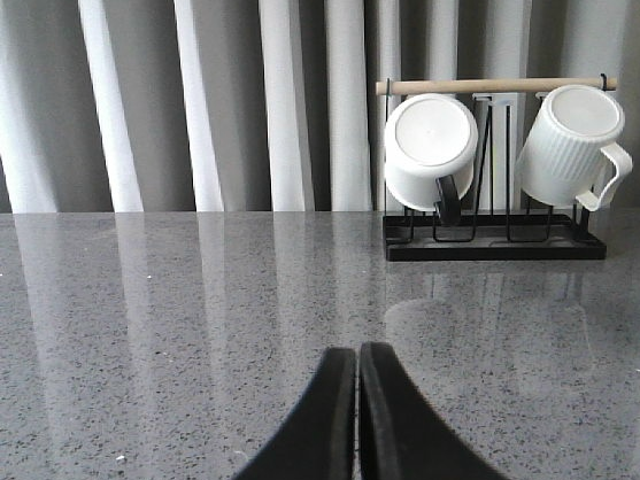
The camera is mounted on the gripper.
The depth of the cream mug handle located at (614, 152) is 50.6 cm.
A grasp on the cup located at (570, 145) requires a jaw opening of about 9.5 cm.
